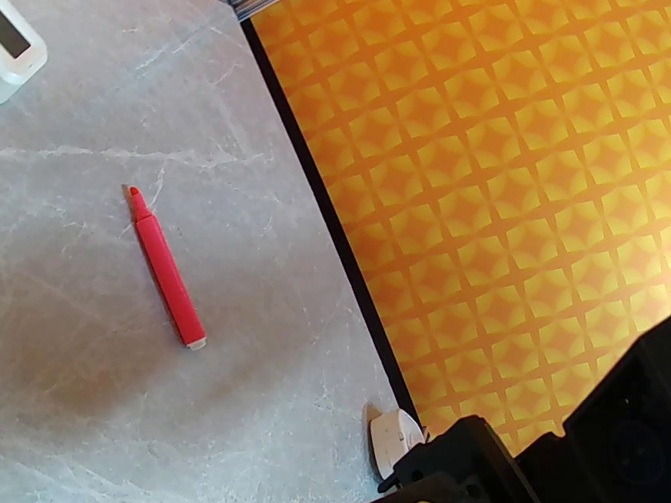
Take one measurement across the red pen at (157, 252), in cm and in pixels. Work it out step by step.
Actual span: about 12.4 cm
Opposite edges: (129, 187), (198, 348)
Span in pixels = sqrt((198 - 129)^2 + (348 - 187)^2) = 175 px
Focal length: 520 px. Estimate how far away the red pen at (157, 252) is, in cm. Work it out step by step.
Depth = focal length * actual span / span in pixels = 520 * 12.4 / 175 = 36.8 cm
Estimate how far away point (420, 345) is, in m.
0.77
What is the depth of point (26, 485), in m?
0.21
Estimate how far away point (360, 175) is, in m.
0.73
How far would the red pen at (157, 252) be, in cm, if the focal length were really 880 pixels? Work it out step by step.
Depth = focal length * actual span / span in pixels = 880 * 12.4 / 175 = 62.4 cm
